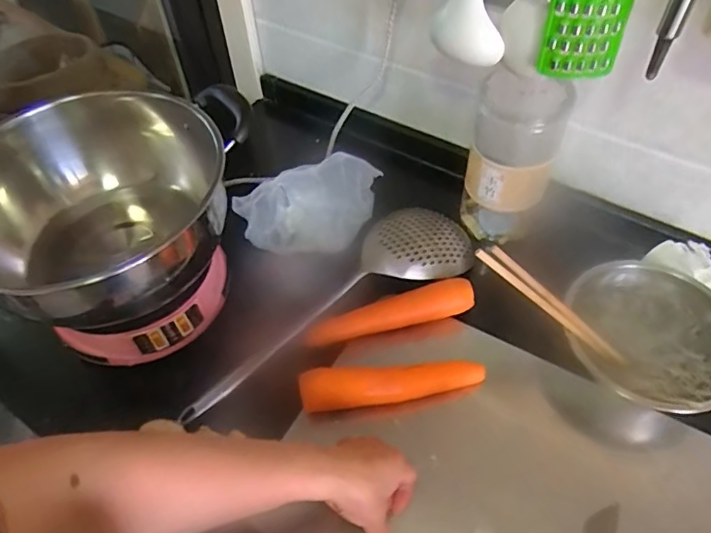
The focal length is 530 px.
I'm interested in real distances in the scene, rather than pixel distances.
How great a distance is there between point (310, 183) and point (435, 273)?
19.4cm

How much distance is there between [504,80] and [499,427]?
36.6cm

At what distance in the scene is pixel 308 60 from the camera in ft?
2.669

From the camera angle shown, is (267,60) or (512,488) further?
(267,60)

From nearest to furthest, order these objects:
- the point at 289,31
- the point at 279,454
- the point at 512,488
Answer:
the point at 279,454 < the point at 512,488 < the point at 289,31

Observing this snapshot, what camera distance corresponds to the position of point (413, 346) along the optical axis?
60.1cm

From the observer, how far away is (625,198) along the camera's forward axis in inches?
25.27

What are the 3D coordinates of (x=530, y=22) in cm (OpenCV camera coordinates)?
(15.6, -21.7, 46.9)

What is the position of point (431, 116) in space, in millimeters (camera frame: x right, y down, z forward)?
(106, -207, 729)

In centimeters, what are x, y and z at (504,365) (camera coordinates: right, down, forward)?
(16.6, 11.1, 58.6)

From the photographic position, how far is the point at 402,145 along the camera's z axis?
2.519 ft

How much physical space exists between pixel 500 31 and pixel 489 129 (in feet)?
0.398

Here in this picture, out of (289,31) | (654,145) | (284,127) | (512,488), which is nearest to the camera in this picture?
(512,488)

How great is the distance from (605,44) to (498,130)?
152 mm

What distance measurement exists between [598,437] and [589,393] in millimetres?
51

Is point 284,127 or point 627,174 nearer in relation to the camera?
point 627,174

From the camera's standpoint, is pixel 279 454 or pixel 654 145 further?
pixel 654 145

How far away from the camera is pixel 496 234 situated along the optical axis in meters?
0.683

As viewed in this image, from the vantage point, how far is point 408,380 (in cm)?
53.3

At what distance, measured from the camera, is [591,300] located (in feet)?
1.893

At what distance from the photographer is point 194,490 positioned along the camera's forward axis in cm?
34.8

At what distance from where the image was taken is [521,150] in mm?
614

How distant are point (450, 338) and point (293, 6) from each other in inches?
21.06
